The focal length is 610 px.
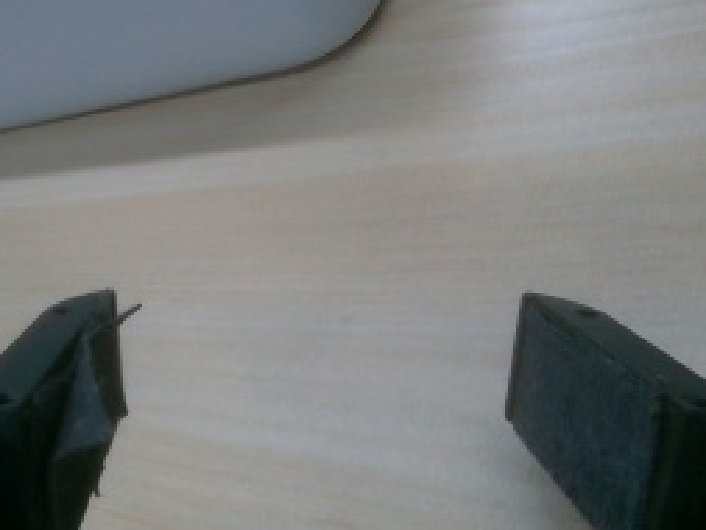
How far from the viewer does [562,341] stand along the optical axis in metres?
0.081

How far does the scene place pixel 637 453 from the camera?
2.72 inches

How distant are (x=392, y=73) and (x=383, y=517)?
5.30 inches

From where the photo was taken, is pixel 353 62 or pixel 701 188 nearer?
pixel 701 188

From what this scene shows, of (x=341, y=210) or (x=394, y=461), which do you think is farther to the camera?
(x=341, y=210)

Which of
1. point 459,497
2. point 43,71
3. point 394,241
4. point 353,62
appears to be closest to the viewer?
point 459,497

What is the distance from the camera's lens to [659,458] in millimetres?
67

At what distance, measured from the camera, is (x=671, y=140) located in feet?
0.504

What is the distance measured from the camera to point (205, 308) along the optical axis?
0.587 ft

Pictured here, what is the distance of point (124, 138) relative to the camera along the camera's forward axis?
0.796 feet

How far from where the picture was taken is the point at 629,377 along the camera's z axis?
0.070 meters

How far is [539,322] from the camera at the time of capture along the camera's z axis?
87mm

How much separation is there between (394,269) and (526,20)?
3.45 inches

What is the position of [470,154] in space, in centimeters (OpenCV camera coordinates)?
(3.1, -3.0, 17.3)

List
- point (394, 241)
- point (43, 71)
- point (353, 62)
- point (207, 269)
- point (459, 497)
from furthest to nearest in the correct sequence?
1. point (43, 71)
2. point (353, 62)
3. point (207, 269)
4. point (394, 241)
5. point (459, 497)

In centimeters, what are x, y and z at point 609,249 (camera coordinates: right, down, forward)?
(5.6, -0.3, 14.5)

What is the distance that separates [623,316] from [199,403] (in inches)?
4.13

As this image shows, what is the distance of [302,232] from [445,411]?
0.227 feet

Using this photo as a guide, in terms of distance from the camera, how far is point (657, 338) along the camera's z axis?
0.432 ft

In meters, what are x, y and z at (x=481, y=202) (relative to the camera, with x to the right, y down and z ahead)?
(0.032, -0.016, 0.163)

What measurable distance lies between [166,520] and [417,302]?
8.4 cm

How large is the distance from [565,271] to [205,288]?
100 mm

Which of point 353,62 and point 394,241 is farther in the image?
point 353,62
